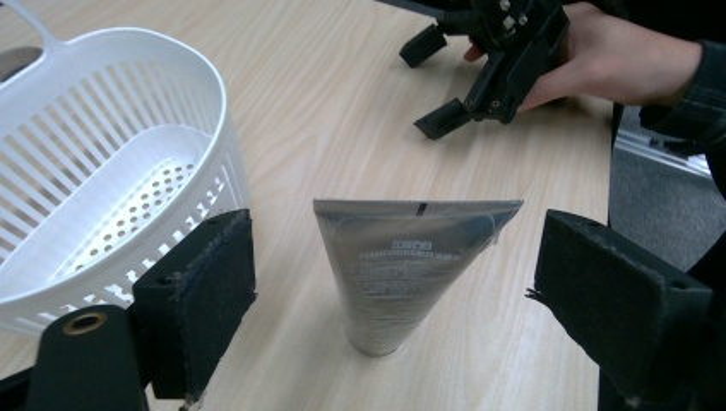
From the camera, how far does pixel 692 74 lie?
0.26m

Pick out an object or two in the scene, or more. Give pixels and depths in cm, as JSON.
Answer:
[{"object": "tube", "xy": [403, 274], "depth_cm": 12.8}, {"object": "basket", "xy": [112, 163], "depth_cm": 24.6}]

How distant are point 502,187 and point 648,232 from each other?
102.0cm

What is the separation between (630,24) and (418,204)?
0.29 meters

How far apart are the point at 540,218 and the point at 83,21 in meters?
0.47

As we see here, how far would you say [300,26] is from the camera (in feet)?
1.27

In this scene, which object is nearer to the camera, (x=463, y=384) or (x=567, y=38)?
(x=463, y=384)

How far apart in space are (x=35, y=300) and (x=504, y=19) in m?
0.30

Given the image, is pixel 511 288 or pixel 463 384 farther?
pixel 511 288

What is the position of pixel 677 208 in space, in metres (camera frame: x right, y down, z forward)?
(0.926, 0.007, 1.086)

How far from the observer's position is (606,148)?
32.2 cm

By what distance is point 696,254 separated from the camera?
39.75 inches

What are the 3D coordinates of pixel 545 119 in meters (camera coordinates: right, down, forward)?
(0.165, -0.079, 0.336)

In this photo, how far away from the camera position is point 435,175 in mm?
295

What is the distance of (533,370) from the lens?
22.2cm

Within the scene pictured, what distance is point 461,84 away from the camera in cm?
35.5

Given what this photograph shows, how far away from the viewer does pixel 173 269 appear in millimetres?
68

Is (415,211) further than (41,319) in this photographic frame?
No
